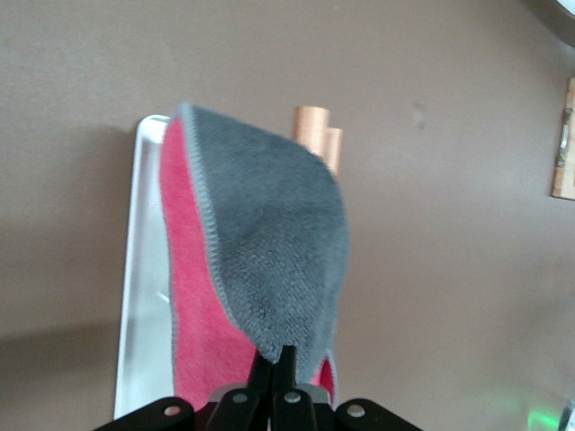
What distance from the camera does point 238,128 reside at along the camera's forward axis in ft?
0.537

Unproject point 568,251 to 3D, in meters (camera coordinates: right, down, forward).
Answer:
(0.684, 0.088, 0.903)

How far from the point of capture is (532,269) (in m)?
0.752

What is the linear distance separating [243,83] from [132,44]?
0.082m

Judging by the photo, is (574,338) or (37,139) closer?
(37,139)

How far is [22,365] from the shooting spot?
0.222m

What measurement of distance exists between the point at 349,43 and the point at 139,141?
0.220m

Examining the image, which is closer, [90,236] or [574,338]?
[90,236]

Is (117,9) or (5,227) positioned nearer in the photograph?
(5,227)

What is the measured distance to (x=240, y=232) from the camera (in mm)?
150

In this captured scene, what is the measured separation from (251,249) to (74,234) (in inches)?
5.51

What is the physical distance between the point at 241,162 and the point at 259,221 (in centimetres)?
2.6

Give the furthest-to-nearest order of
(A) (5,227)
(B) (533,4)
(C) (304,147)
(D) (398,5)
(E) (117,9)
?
(B) (533,4) > (D) (398,5) > (E) (117,9) > (A) (5,227) > (C) (304,147)

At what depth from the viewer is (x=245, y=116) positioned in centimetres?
29.6

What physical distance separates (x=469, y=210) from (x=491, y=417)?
1.478 feet

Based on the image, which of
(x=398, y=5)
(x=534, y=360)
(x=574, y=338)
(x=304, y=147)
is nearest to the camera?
(x=304, y=147)

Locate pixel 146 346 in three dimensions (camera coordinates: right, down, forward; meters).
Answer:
(-0.096, 0.090, 0.263)

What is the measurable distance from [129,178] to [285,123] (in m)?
0.135

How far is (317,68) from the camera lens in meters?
0.335

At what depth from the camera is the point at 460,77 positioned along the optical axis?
0.486 meters

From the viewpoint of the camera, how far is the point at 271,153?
16.4cm

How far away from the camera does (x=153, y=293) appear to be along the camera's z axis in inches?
10.26

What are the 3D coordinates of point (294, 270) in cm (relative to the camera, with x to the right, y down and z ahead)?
(0.3, 2.2, 15.4)
